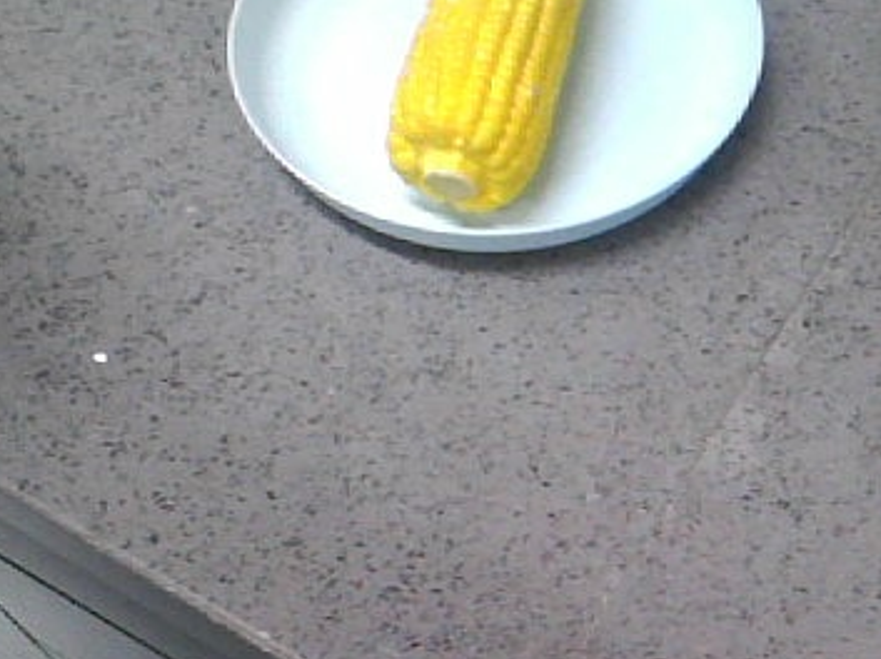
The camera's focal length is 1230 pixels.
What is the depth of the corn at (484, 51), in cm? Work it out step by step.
Actual size ≈ 4.9 cm
Edge pixels: (418, 35), (566, 72)
Apparent size = √((566 - 418)² + (72 - 35)²) = 153 px
Depth = focal length × actual size / apparent size = 1230 × 4.9 / 153 = 39.4 cm
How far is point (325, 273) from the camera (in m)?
0.400
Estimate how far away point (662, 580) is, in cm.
34.8
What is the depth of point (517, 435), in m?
0.371
